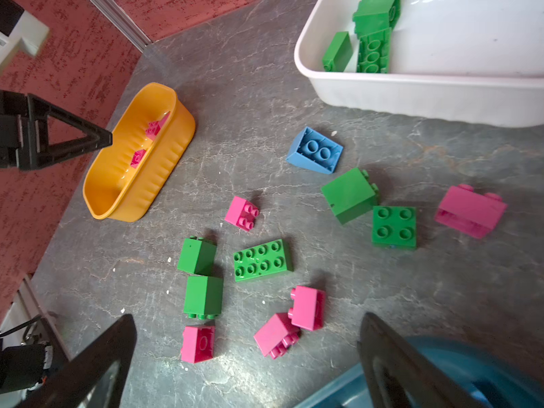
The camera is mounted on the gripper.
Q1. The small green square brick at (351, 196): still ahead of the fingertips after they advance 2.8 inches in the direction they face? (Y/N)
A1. Y

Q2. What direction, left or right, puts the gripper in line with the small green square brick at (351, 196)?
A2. right

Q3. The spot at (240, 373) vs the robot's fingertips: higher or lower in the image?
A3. lower

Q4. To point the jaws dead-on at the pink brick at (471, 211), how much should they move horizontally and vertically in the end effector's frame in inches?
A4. right: 6.5 inches, up: 0.2 inches

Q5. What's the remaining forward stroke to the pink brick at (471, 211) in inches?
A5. 3.1 inches

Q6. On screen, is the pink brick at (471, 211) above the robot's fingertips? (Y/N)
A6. Y

